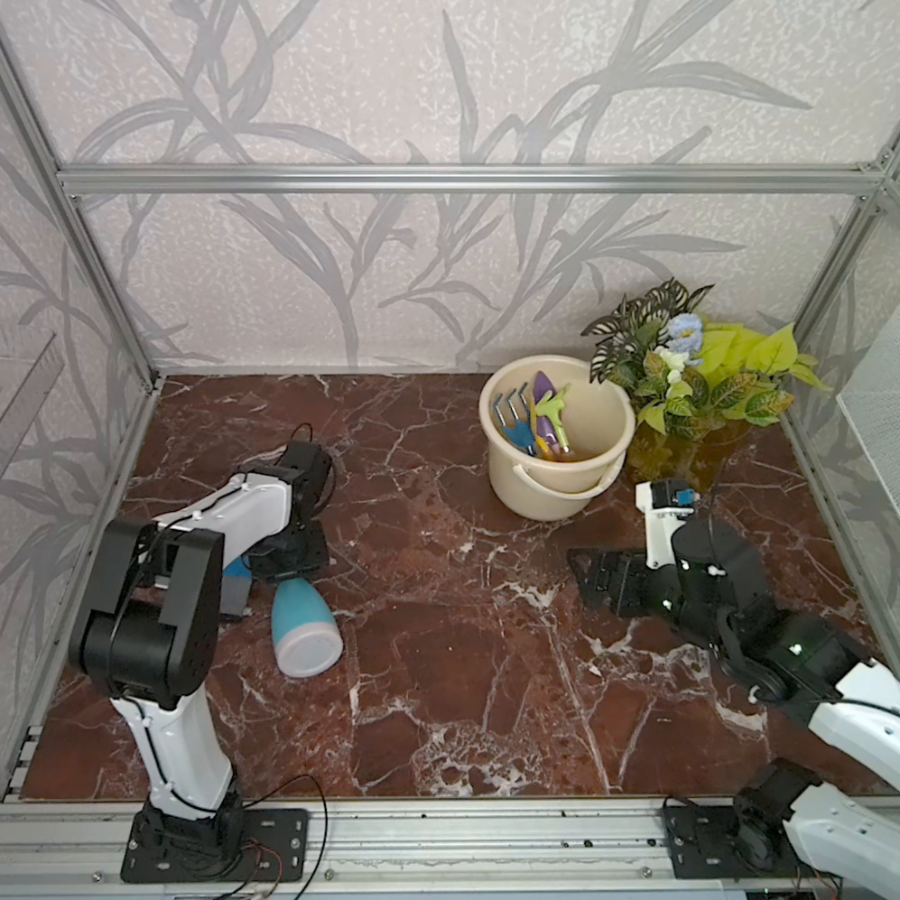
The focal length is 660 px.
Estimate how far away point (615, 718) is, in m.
0.845
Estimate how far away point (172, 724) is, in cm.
54.1
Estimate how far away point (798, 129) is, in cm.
93.4
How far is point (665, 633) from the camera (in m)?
0.923
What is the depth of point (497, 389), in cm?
97.3
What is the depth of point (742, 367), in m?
0.968
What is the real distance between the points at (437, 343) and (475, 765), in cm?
70.9
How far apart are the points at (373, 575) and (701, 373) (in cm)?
55.2
